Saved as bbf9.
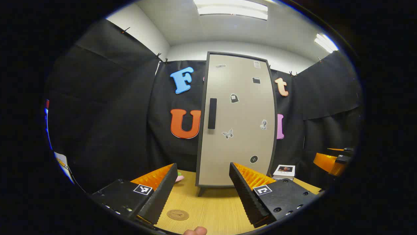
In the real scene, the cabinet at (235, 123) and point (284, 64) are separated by 1673 millimeters, point to point.
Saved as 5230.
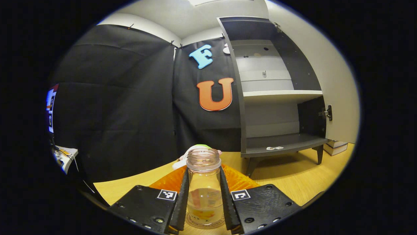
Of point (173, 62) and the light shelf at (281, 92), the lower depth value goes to the light shelf at (281, 92).
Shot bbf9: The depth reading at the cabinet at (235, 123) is 453 millimeters.
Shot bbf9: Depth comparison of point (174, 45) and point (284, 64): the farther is point (174, 45).
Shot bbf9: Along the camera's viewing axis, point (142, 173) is 755 millimeters out.
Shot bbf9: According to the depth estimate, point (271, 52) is 1298 millimeters from the camera.
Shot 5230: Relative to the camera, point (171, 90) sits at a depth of 881 millimeters.
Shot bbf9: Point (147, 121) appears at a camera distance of 897 millimeters.
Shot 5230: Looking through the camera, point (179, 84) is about 898 millimeters away.
